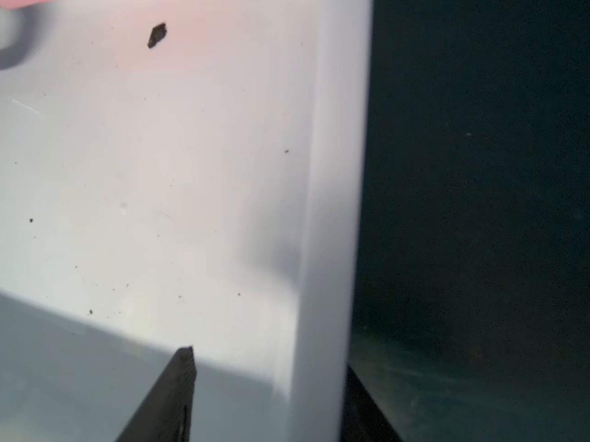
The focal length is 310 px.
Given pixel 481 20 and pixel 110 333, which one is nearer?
pixel 481 20

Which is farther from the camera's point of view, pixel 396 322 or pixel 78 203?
pixel 78 203

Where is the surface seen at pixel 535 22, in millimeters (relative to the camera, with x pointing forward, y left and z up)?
(103, -72, 57)

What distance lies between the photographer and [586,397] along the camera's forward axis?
10.4 centimetres

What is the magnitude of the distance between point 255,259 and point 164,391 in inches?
2.15

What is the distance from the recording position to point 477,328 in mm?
109

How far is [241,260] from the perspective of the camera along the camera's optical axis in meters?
0.119

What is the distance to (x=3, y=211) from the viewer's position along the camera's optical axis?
0.150 metres

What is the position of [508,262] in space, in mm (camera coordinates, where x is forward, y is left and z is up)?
(107, -64, -11)

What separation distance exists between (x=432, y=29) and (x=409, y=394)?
11.6cm

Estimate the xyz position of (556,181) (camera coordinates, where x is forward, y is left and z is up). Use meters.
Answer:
(0.103, -0.076, 0.012)

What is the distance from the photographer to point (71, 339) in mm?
143

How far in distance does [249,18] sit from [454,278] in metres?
0.113

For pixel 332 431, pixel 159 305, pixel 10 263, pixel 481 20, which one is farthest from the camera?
pixel 10 263

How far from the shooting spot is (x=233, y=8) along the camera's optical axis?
11.5 cm

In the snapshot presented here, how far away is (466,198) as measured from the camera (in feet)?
0.357

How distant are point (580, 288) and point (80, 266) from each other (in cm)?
19.3

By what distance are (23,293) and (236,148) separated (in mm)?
144

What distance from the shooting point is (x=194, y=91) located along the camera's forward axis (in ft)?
0.403

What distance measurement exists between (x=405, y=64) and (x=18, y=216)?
0.200m

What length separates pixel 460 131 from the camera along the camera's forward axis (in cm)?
10.9

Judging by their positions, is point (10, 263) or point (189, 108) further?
point (10, 263)

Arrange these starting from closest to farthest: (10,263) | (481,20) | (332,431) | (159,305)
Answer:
(332,431)
(481,20)
(159,305)
(10,263)
